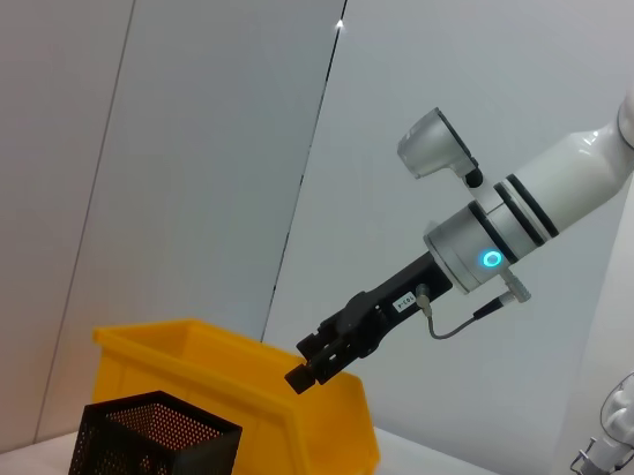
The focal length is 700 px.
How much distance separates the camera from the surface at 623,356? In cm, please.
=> Roughly 241.1 cm
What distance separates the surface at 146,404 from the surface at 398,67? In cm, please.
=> Roughly 61.5 cm
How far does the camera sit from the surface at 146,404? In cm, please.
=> Roughly 46.5 cm
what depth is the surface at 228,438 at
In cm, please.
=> Roughly 43.3 cm
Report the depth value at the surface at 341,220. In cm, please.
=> Roughly 95.1 cm
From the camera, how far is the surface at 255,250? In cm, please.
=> Roughly 89.3 cm
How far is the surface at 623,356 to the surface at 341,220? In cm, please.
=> Roughly 182.0 cm
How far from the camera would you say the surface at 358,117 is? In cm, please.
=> Roughly 94.8 cm
